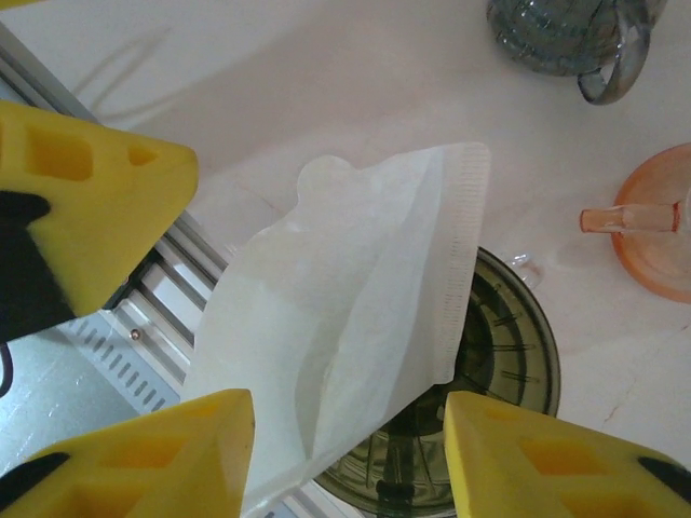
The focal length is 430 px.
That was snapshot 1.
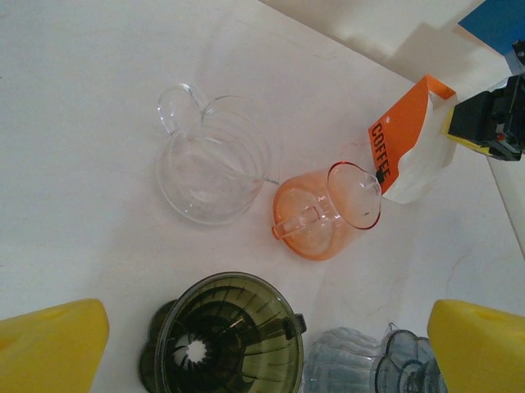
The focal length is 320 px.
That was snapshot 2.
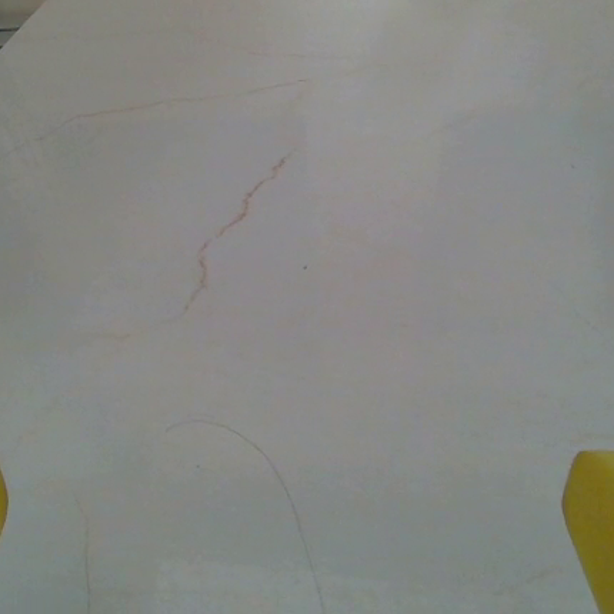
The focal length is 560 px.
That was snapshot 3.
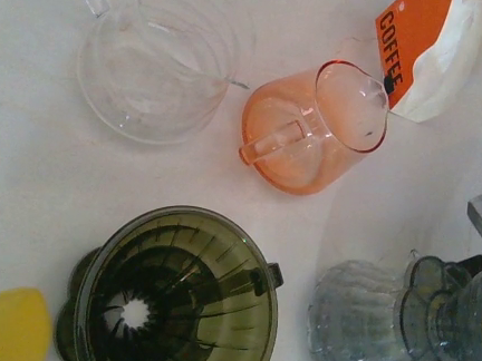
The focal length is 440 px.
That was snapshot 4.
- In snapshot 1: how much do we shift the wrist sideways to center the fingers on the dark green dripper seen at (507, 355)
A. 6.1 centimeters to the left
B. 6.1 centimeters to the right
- B
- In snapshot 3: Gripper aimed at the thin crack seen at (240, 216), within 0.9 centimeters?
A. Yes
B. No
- B
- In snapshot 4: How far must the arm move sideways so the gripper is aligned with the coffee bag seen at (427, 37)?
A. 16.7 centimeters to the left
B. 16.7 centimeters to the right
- B
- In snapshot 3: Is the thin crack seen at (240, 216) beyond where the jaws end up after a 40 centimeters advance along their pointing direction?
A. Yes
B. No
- B
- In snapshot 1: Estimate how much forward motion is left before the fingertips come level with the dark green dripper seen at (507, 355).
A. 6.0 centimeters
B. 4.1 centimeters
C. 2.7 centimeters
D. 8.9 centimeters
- A
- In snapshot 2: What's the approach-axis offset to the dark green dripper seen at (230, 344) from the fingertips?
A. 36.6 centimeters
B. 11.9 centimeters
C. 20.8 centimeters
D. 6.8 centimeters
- B
